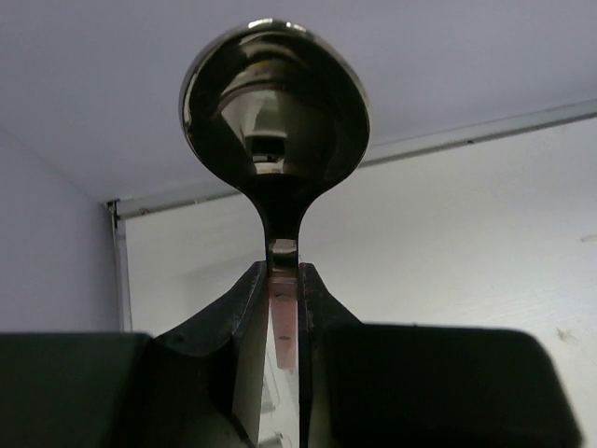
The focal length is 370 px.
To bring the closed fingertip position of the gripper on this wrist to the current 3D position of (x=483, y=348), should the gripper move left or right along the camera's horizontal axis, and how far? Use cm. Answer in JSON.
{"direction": "right", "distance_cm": 2.3}

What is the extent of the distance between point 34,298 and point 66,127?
169mm

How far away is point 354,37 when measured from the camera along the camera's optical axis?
1.115ft

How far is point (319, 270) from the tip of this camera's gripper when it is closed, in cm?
29.8

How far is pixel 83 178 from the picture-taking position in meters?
0.438

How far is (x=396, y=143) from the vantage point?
0.501 metres

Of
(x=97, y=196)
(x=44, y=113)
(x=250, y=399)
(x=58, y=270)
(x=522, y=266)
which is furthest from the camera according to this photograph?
(x=97, y=196)

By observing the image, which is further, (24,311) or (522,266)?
(522,266)

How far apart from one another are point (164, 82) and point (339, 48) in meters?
0.169

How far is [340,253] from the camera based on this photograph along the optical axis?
0.449 metres

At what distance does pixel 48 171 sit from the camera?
1.305 feet

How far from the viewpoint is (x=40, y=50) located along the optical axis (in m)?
0.288

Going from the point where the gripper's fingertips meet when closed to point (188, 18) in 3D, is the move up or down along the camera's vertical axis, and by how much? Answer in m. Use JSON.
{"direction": "up", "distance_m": 0.188}

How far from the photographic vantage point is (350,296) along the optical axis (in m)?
0.431

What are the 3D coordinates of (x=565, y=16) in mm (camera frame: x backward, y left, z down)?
(-371, -278, -219)

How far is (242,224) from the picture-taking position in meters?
0.469

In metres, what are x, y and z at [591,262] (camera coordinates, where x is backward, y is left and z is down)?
(-0.429, -0.354, 0.039)

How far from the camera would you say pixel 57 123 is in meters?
0.354

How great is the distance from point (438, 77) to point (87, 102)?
0.371 m

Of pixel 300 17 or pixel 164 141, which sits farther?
pixel 164 141

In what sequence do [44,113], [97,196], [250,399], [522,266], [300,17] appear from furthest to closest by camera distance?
[97,196], [522,266], [44,113], [300,17], [250,399]

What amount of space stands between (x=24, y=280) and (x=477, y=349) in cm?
39.4

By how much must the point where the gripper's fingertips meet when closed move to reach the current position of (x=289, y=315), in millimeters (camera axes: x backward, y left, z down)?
(-6, -3, 19)

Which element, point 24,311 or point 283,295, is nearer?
point 283,295

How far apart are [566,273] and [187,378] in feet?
1.666

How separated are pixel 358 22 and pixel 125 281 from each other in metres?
0.395

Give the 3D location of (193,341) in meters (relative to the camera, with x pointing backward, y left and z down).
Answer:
(-0.072, 0.020, 0.022)
